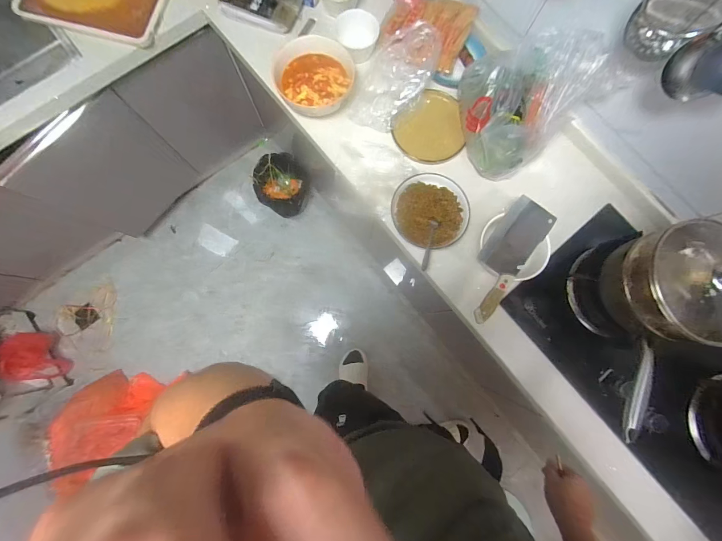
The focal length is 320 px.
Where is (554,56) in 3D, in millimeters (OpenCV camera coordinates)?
(426, -473, 709)

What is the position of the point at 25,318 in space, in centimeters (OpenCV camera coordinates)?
(-168.4, 24.2, 161.3)

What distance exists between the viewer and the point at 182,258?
1.684m

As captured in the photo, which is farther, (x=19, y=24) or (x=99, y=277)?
(x=99, y=277)

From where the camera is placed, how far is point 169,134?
1.566m

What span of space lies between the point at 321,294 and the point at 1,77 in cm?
144.9

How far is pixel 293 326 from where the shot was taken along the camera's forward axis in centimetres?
160.8

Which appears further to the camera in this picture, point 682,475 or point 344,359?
point 344,359

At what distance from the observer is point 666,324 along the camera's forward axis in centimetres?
58.4

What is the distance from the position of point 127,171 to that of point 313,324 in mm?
1216

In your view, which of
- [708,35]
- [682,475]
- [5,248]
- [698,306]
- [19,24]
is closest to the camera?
[708,35]

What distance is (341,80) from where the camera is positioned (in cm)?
83.1

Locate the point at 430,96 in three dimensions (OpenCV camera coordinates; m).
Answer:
(0.192, -0.480, 0.885)

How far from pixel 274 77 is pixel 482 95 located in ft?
1.724

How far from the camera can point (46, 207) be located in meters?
1.524

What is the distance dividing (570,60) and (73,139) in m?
1.893

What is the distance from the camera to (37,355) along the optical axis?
1.505m

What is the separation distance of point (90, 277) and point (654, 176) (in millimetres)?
2351

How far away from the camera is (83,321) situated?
1638 mm

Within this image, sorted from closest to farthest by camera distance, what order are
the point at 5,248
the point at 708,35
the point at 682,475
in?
the point at 708,35 < the point at 682,475 < the point at 5,248

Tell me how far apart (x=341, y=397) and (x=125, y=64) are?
1.199m

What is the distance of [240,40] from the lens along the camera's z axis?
977 millimetres

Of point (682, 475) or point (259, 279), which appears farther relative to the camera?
point (259, 279)
